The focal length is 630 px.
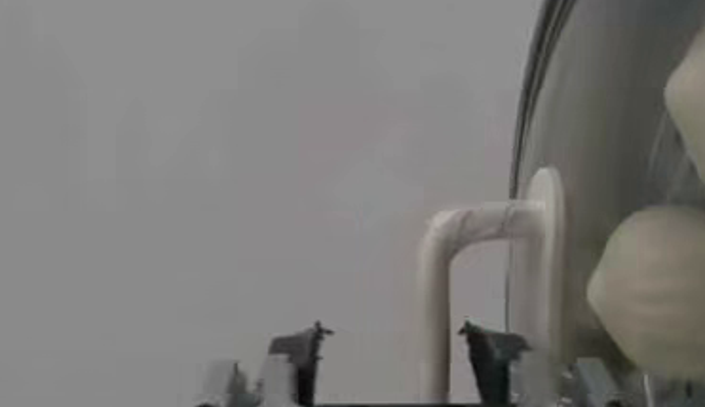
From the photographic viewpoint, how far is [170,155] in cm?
56.3

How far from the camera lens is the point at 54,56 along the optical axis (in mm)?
567

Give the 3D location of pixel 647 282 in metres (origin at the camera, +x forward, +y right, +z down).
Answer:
(0.250, 0.119, 0.032)

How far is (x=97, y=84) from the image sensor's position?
0.566 m

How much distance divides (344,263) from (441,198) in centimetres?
10.6

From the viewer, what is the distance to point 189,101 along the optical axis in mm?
567

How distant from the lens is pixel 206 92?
569mm

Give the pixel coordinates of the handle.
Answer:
(481,229)

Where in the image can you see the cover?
[565, 132]

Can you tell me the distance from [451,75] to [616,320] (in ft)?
1.154

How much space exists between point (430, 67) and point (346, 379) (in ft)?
0.955

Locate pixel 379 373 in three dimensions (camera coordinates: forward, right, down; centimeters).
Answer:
(55.4, 2.4, 15.0)

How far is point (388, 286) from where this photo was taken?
22.06 inches

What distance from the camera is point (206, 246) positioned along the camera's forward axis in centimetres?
55.8

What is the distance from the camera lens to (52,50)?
1.860 feet

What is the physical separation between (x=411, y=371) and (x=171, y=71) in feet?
1.134
